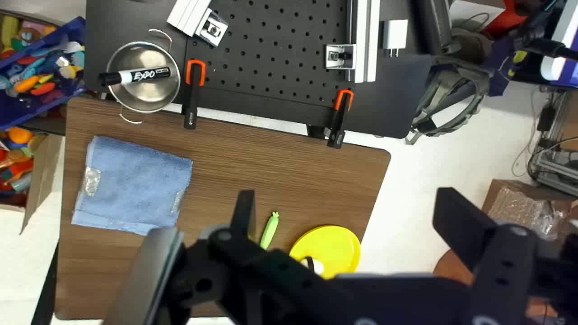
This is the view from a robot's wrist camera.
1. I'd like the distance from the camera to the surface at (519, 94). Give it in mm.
1600mm
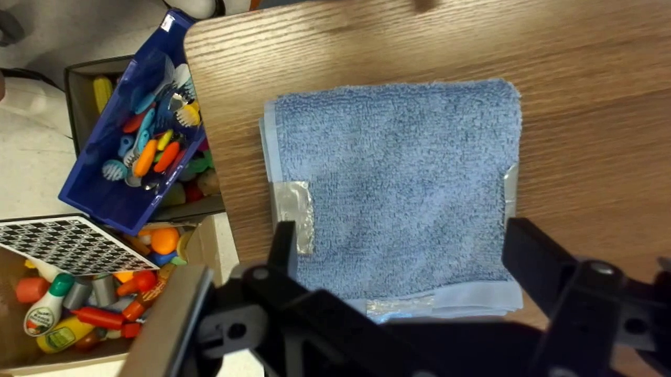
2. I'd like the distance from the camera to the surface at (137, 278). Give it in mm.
844mm
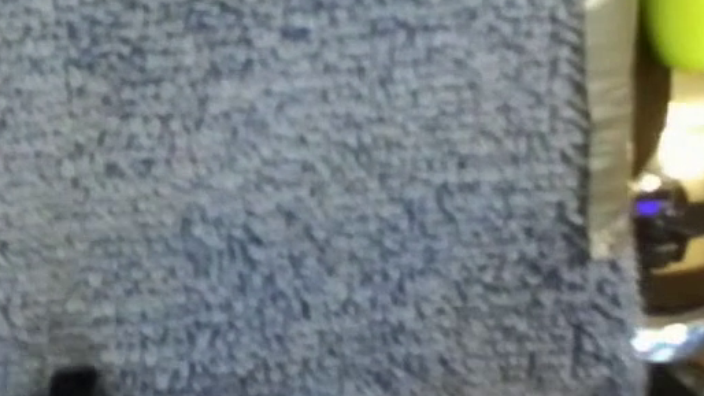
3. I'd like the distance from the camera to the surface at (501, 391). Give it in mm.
164mm
